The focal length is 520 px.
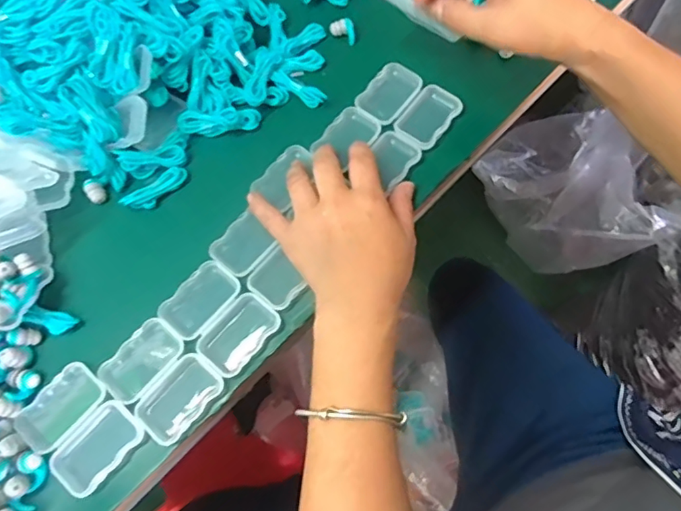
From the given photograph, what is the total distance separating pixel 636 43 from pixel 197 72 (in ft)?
1.077

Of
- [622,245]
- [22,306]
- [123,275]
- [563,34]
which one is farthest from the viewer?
[622,245]

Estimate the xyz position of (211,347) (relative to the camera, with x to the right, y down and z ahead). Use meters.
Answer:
(-0.090, 0.065, 0.377)

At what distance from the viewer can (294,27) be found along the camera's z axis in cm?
49.0

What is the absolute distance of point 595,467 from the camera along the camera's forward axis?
376mm

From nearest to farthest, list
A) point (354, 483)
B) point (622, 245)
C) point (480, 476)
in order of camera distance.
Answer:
point (354, 483) → point (480, 476) → point (622, 245)

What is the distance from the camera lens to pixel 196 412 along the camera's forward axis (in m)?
0.358

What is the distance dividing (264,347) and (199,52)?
24.3 centimetres

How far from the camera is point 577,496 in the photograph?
0.361 m

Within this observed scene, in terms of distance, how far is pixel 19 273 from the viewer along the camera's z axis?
15.29 inches

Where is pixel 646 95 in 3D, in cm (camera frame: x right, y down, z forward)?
(20.4, -10.7, 33.0)

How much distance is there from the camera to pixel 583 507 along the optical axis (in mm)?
348

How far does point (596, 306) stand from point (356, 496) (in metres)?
0.905

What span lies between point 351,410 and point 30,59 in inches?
13.59

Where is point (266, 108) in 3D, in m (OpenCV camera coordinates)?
(-0.062, -0.125, 0.455)

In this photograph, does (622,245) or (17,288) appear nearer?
(17,288)

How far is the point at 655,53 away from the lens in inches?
12.84

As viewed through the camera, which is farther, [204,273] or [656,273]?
[656,273]

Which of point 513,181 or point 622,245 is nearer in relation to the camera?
point 622,245

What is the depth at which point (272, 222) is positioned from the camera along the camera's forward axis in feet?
1.218

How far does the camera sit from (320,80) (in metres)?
0.458

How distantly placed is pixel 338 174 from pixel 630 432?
0.317 metres

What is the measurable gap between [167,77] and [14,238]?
0.166 metres
